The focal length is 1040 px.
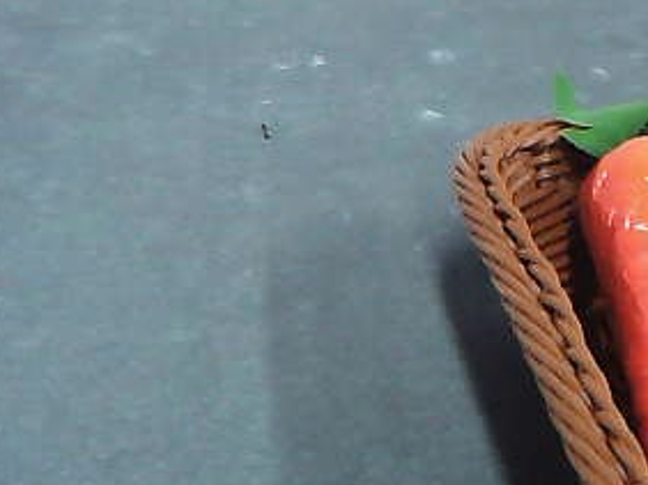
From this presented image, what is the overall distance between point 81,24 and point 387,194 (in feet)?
0.841

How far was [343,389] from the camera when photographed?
32.5cm

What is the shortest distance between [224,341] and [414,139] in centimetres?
16.8

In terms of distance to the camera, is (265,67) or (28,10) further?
(28,10)

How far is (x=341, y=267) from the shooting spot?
0.384m

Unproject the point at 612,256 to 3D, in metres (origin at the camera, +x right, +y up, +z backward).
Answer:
(0.081, -0.004, -0.292)

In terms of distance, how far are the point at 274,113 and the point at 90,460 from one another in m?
0.237

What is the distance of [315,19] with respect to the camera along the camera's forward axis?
0.606 metres

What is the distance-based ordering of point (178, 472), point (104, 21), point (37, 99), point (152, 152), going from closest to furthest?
point (178, 472) < point (152, 152) < point (37, 99) < point (104, 21)

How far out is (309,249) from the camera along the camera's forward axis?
39.5cm

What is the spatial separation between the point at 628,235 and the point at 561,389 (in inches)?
3.01

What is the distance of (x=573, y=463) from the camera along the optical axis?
0.215 meters

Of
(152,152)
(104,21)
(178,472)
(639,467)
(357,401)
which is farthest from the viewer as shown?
(104,21)

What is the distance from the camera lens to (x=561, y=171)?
331 millimetres

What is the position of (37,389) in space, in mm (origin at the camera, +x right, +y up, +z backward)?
(-89, -46, -326)

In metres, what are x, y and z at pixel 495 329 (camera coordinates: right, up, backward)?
(0.058, -0.030, -0.351)

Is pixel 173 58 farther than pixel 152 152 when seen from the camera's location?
Yes

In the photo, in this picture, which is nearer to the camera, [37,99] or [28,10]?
[37,99]

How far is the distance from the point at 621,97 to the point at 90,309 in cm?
28.8

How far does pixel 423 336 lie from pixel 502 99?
197 mm

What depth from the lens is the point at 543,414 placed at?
315 millimetres

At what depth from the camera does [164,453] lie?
302mm

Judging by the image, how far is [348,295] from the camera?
369mm
